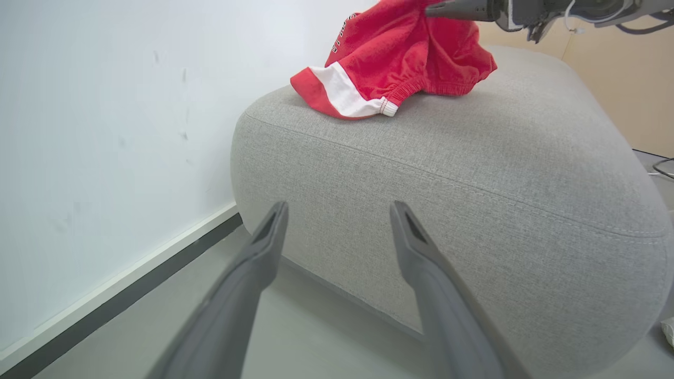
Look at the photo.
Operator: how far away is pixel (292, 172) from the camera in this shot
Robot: 332 mm
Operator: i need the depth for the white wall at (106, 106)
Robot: 336 mm
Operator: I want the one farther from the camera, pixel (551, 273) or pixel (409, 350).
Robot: pixel (409, 350)
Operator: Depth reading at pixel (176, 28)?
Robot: 377 mm
